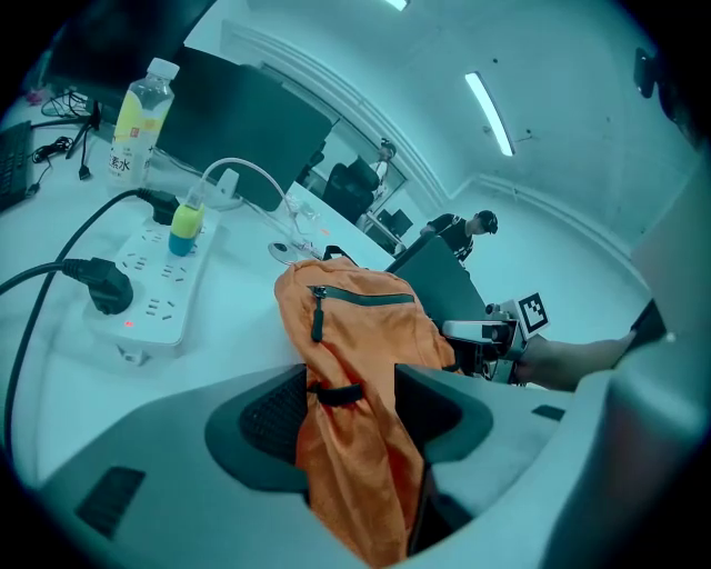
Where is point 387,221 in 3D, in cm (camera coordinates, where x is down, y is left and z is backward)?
(-121.9, -61.8, -310.3)

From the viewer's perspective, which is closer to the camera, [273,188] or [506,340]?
[506,340]

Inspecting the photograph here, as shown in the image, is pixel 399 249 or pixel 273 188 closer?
pixel 273 188

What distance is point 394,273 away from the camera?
0.52 meters

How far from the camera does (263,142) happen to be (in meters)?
0.25

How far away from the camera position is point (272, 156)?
272 mm

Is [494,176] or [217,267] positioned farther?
[494,176]

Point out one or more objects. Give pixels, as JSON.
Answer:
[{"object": "water bottle", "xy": [138, 112]}]

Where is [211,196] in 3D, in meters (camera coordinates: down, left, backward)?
(-0.181, 0.293, -0.257)

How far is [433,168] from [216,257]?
3.29 meters

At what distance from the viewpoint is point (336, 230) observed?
0.65m

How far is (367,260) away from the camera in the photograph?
64.7cm

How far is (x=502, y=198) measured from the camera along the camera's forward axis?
199.2 cm

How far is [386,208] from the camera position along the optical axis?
3.14 meters

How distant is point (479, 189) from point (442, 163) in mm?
804

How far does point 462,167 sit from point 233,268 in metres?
3.69

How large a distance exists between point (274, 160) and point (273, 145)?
0.03 meters

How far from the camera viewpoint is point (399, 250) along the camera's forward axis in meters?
2.82
